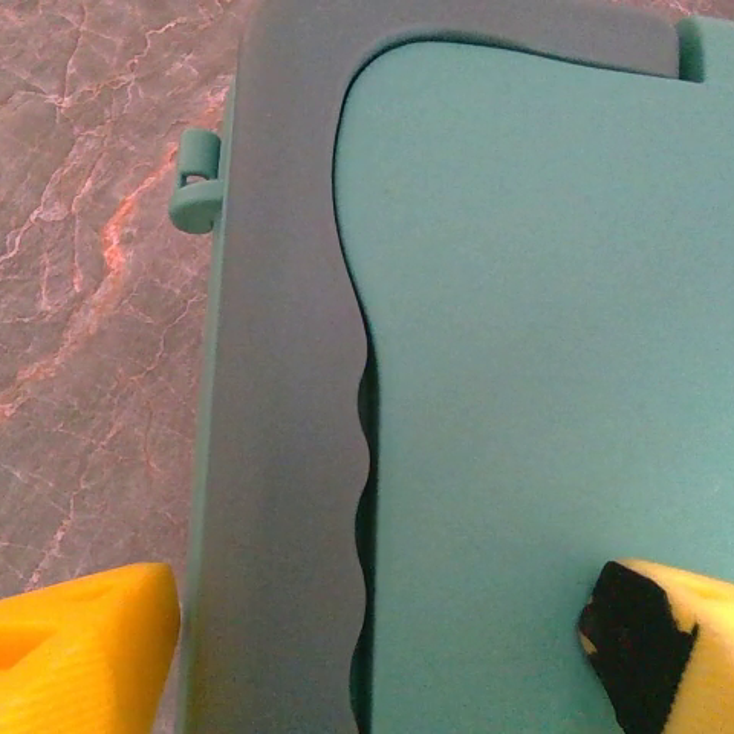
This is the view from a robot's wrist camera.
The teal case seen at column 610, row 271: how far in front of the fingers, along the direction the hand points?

26 mm

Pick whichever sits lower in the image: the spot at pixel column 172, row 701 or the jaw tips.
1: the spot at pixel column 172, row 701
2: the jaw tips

1

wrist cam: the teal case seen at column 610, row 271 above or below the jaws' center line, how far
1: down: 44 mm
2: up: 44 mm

2

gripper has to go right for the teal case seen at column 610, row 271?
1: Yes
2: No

1

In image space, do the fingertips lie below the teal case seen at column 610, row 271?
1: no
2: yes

2

